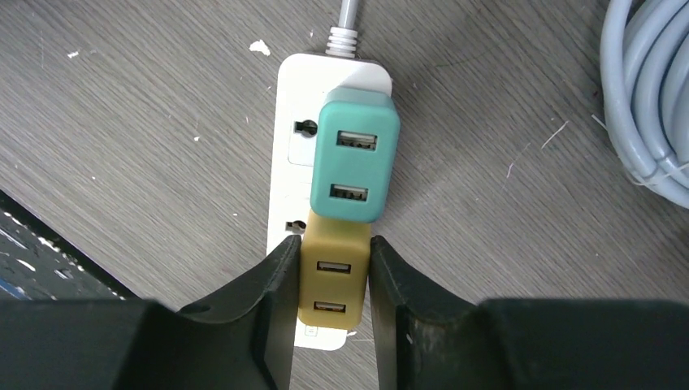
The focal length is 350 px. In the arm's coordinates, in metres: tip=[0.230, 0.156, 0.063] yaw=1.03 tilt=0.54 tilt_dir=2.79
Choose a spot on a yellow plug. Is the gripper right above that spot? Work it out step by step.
Yellow plug: at (335, 244)
Where the gripper would land: (333, 241)
Gap right in the image ≈ 0.004 m
Gap up in the image ≈ 0.011 m
Image right, in the arm's axes = (cos(yaw), sin(yaw)) = (cos(1.03), sin(1.03)) = (0.515, 0.857)
Image up, in the arm's axes = (-sin(yaw), cos(yaw)) = (-0.857, 0.515)
Move = gap right × image right + gap up × image up = 0.004 × (0.515, 0.857) + 0.011 × (-0.857, 0.515) = (-0.007, 0.009) m
Goal = tip + move = (0.230, 0.156) + (-0.007, 0.009) = (0.223, 0.165) m
Length of the move = √((-0.007)² + 0.009²) = 0.011 m
Lined up (within 0.02 m)? 0.011 < 0.02, so yes
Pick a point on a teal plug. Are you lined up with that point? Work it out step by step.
Teal plug: at (357, 118)
Where the gripper would land: (333, 241)
Gap right in the image ≈ 0.011 m
Gap up in the image ≈ 0.053 m
Image right, in the arm's axes = (cos(yaw), sin(yaw)) = (cos(1.03), sin(1.03)) = (0.515, 0.857)
Image up, in the arm's axes = (-sin(yaw), cos(yaw)) = (-0.857, 0.515)
Move = gap right × image right + gap up × image up = 0.011 × (0.515, 0.857) + 0.053 × (-0.857, 0.515) = (-0.040, 0.037) m
Goal = tip + move = (0.230, 0.156) + (-0.040, 0.037) = (0.190, 0.193) m
Length of the move = √((-0.040)² + 0.037²) = 0.054 m
Lined up (within 0.02 m)? 0.054 ≥ 0.02, so no
